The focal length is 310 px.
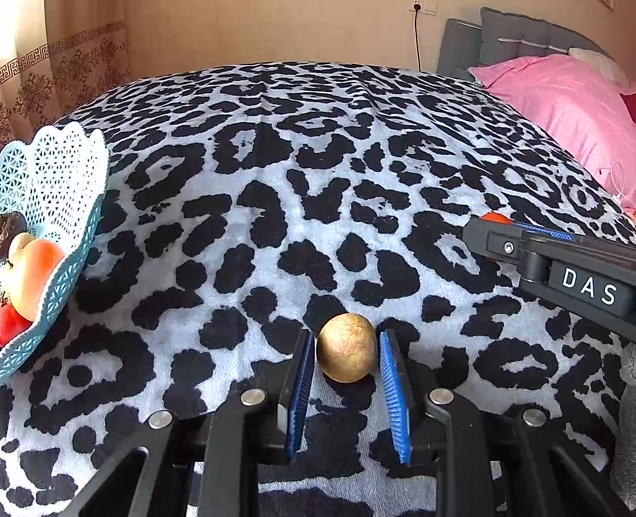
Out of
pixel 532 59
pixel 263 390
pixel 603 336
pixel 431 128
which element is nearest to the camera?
pixel 263 390

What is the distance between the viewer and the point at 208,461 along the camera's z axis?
53 millimetres

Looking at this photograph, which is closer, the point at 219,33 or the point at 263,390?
the point at 263,390

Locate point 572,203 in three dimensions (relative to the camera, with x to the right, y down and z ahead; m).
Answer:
(0.259, -0.058, 0.234)

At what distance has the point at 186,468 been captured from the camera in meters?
0.061

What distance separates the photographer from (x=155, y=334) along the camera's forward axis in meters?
0.134

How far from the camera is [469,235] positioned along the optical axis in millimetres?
152

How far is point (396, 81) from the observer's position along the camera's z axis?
40.5 cm

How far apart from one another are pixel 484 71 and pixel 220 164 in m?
1.641

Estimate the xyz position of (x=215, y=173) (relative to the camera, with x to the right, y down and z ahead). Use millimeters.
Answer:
(-78, -64, 218)

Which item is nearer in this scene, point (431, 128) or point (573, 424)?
point (573, 424)

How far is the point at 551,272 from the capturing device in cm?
7.9

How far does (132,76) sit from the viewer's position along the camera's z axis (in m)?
1.179

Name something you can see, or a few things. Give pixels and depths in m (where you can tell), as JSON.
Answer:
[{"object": "blue basket", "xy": [47, 184]}, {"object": "leopard-print bed", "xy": [327, 174], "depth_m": 0.224}, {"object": "golden-brown fruit", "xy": [346, 353], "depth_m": 0.107}]

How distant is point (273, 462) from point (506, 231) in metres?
0.136

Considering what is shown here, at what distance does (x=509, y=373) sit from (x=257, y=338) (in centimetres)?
12.7

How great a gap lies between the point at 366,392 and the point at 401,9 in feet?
5.813

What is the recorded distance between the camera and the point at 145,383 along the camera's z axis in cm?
11.7
